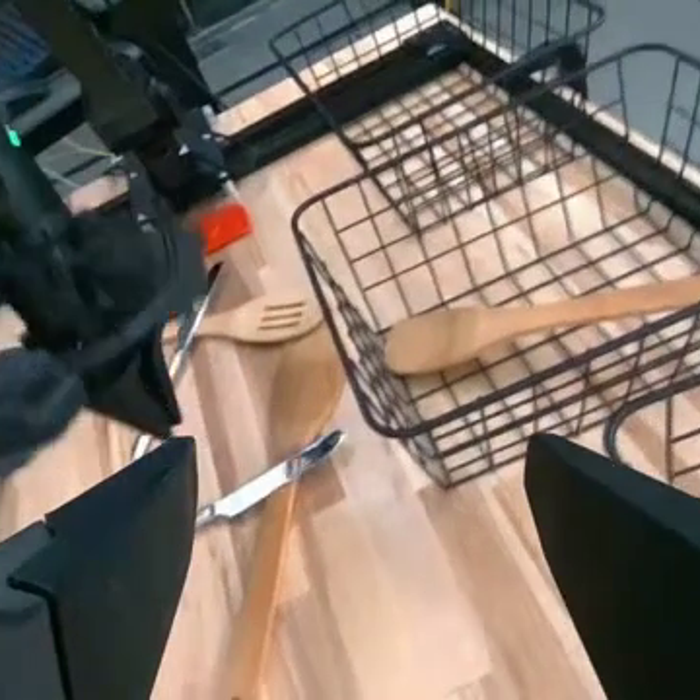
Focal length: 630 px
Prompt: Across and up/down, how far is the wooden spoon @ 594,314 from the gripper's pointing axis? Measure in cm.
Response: 16.7 to the right, 6.3 down

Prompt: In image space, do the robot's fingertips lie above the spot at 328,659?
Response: yes

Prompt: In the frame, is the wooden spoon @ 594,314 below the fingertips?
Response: no

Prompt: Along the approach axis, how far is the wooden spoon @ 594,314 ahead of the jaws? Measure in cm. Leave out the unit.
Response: 28.4

